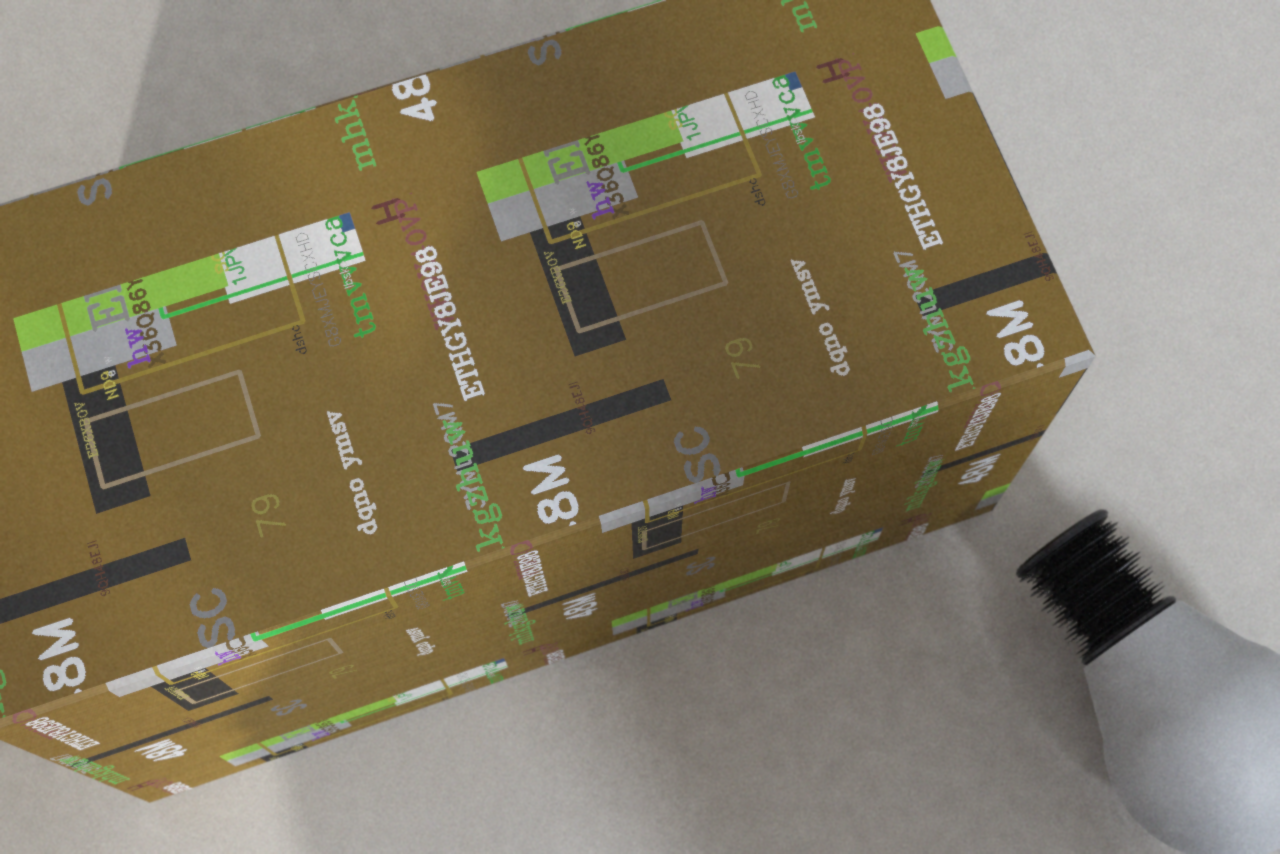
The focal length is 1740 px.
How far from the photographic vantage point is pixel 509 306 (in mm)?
212

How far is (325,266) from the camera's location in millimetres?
214

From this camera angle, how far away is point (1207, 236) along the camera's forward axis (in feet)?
0.953

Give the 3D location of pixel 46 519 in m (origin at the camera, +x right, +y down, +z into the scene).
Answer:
(-0.069, 0.011, 0.204)

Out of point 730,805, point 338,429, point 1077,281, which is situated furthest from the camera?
point 1077,281

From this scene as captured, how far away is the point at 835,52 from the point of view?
0.223 meters

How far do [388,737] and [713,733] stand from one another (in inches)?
1.94

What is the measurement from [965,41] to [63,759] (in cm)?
18.8

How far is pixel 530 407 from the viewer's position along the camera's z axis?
20.8cm

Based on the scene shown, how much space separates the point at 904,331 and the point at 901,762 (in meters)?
0.082

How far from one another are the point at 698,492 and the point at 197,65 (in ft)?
0.478

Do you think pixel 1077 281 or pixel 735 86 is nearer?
pixel 735 86

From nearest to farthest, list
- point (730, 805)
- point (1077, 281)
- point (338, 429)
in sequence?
point (338, 429)
point (730, 805)
point (1077, 281)

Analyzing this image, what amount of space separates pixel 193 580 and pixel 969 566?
4.94 inches

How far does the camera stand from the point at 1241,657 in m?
0.240

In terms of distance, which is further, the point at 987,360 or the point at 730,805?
the point at 730,805

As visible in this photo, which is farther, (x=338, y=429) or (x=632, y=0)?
(x=632, y=0)

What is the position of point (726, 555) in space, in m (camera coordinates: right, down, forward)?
(0.012, 0.018, 0.241)

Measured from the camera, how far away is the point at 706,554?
0.774 ft

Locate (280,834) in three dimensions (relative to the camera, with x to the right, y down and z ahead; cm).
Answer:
(-5.4, 6.1, 26.0)

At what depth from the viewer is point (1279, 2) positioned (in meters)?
0.304

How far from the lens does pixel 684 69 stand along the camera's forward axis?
0.222 m
